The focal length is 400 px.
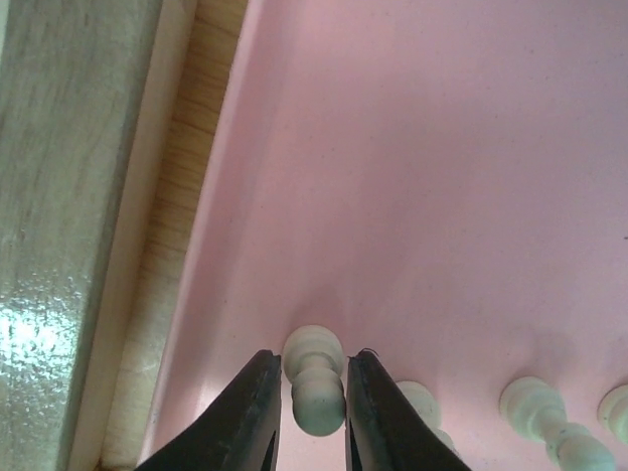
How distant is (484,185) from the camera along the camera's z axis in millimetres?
99

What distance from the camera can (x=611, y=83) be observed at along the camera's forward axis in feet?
0.315

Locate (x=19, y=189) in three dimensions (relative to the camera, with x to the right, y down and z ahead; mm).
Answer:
(-53, -8, 71)

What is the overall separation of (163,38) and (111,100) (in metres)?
0.016

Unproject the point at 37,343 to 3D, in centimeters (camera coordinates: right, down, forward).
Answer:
(-5.4, 2.1, 7.7)

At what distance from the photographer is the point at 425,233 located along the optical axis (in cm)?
10.0

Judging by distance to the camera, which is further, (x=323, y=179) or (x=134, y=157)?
(x=323, y=179)

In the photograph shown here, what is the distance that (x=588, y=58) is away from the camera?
94 millimetres

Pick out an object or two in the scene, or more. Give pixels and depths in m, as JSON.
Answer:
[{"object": "tray", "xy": [426, 174], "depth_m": 0.097}, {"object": "small pawn", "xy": [317, 380], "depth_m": 0.083}]

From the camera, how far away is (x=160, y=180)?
9.6cm

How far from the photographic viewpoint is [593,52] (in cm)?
9.4

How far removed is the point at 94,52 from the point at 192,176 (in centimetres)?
3.5

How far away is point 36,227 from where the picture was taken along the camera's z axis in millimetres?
72

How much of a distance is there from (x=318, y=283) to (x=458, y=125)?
2.05 inches

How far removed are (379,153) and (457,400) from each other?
7.2 cm

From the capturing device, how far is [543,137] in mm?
98

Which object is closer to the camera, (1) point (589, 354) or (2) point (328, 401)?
(2) point (328, 401)
